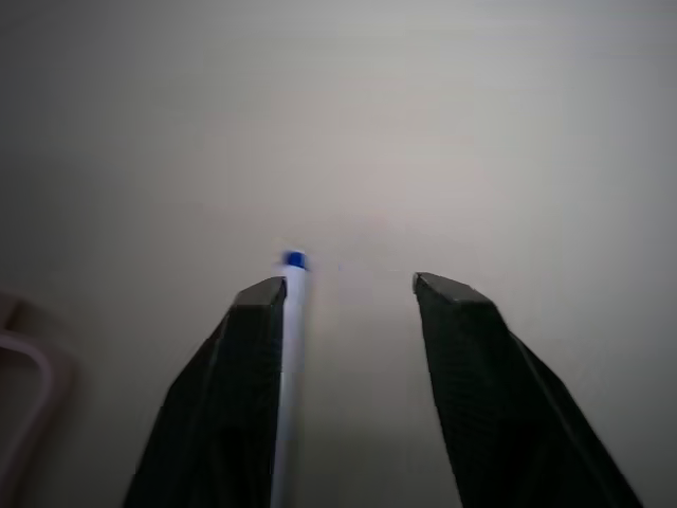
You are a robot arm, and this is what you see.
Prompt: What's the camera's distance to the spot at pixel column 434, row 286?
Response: 8.9 cm

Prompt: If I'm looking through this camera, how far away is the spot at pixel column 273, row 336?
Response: 7.5 cm

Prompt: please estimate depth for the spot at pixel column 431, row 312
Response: 8.8 cm

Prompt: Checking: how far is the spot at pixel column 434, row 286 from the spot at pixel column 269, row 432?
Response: 4.4 cm

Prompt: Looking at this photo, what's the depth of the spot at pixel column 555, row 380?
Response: 6.5 cm

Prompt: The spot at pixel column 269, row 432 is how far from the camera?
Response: 6.9 cm

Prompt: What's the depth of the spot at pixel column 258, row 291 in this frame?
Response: 8.5 cm

